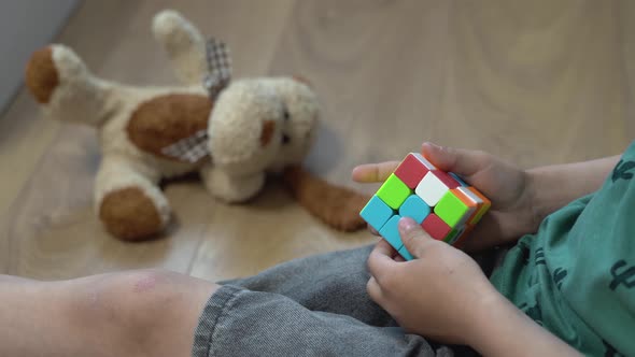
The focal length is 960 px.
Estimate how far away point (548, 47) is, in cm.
90.0
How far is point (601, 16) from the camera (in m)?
0.927
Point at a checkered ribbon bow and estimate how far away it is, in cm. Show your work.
Pixel: (213, 88)
Endpoints: (185, 160), (225, 44)
Apparent span = sqrt((225 - 185)**2 + (160 - 44)**2) = 123 px
True span ~ 9.7 cm
Depth = focal length * true span / apparent span = 960 * 9.7 / 123 = 75.7 cm
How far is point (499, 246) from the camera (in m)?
0.600
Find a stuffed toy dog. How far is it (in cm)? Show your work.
Pixel: (187, 130)
Endpoints: (29, 88), (365, 198)
Apparent span = sqrt((365 - 29)**2 + (198 - 88)**2) = 354 px
True span ~ 27.6 cm
Depth = focal length * true span / apparent span = 960 * 27.6 / 354 = 74.8 cm
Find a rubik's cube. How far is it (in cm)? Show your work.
Pixel: (424, 203)
Endpoints: (367, 203), (491, 204)
Apparent span = sqrt((491 - 367)**2 + (204 - 203)**2) = 124 px
True span ~ 7.3 cm
Depth = focal length * true span / apparent span = 960 * 7.3 / 124 = 56.5 cm
